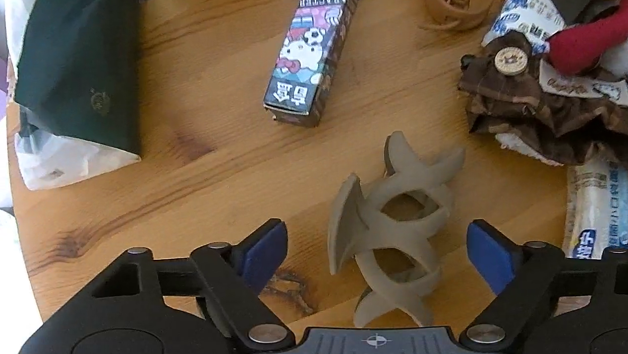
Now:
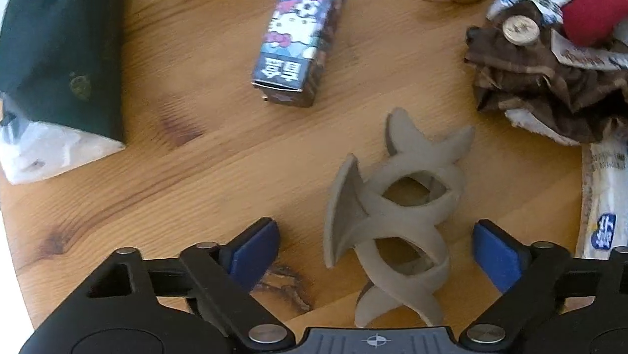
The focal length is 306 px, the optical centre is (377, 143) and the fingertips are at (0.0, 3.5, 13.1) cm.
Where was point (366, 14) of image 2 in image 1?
[368, 40]
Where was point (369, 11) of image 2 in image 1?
[371, 38]
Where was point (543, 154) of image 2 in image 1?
[531, 172]
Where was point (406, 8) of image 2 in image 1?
[406, 35]
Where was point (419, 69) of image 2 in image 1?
[416, 93]
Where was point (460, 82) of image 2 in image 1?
[455, 106]
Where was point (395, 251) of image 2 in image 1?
[391, 260]
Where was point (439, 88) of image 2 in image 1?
[435, 112]
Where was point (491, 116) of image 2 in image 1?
[483, 138]
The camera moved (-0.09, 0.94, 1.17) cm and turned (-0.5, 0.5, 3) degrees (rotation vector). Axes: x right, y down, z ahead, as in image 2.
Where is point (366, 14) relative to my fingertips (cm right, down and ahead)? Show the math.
In image 1: (368, 40)
Lens distortion: too large to triangulate
Depth: about 14.0 cm
Right of the camera: about -0.6 cm
Down from the camera: about -6.3 cm
From the fingertips = (right, down, depth) - fingertips = (-0.6, -6.3, 14.0) - (0.0, 3.5, 13.1) = (-0.6, -9.8, 0.9) cm
Would closing now pinch that exact spot? no
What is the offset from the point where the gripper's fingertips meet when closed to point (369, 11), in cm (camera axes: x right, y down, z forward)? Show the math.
In image 1: (371, 38)
Lens distortion: too large to triangulate
Depth: about 14.0 cm
Right of the camera: about -0.4 cm
Down from the camera: about -6.4 cm
From the fingertips = (right, down, depth) - fingertips = (-0.4, -6.4, 14.0) - (0.0, 3.5, 13.1) = (-0.4, -9.9, 0.9) cm
Would closing now pinch that exact spot? no
